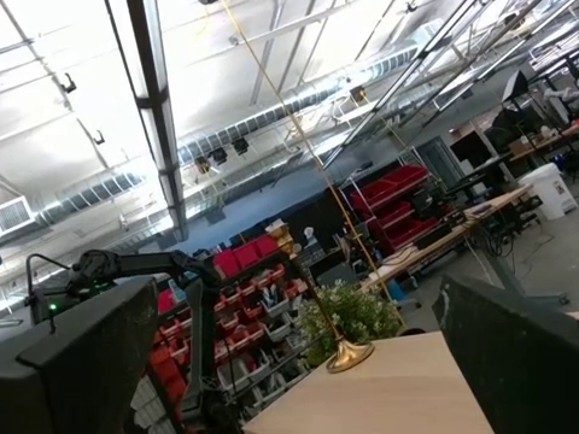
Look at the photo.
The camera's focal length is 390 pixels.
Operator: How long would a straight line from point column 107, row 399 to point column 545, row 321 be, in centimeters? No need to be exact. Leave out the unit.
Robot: 9
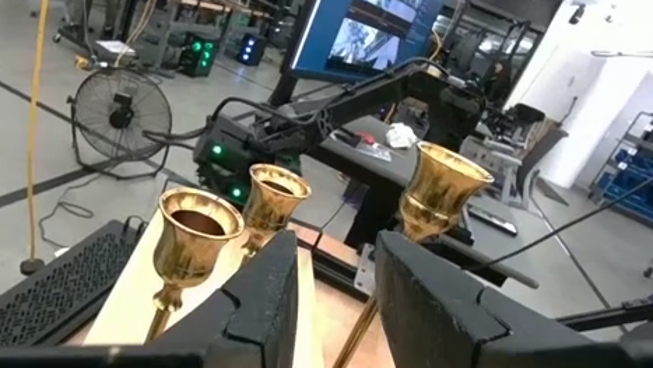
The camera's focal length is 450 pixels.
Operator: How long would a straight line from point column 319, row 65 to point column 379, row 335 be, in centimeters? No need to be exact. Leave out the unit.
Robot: 65
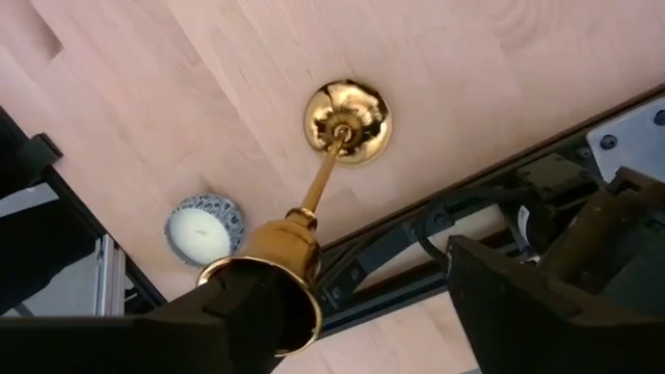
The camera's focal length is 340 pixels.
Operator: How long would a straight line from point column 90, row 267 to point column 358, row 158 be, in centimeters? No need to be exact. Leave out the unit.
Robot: 27
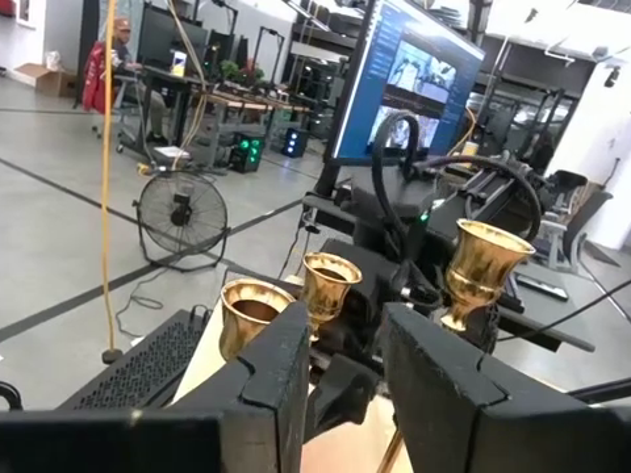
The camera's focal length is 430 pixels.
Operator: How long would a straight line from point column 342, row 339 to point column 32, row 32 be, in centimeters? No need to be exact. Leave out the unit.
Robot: 711
